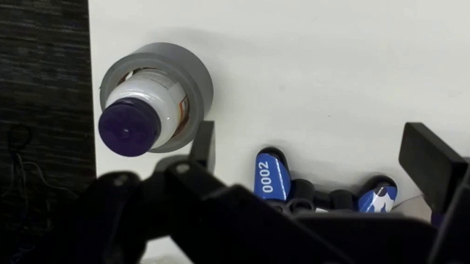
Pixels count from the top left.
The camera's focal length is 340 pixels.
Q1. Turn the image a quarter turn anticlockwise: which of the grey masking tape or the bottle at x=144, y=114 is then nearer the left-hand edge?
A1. the grey masking tape

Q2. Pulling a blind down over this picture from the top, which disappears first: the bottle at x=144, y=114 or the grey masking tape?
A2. the grey masking tape

